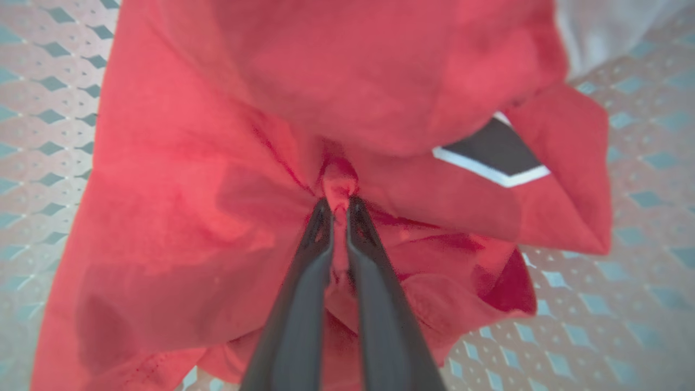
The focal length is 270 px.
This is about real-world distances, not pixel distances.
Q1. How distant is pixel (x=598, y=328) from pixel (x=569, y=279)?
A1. 1.7 cm

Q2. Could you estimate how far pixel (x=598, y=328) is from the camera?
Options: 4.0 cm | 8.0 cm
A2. 8.0 cm

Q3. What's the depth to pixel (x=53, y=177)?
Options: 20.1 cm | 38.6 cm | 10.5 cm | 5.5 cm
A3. 10.5 cm

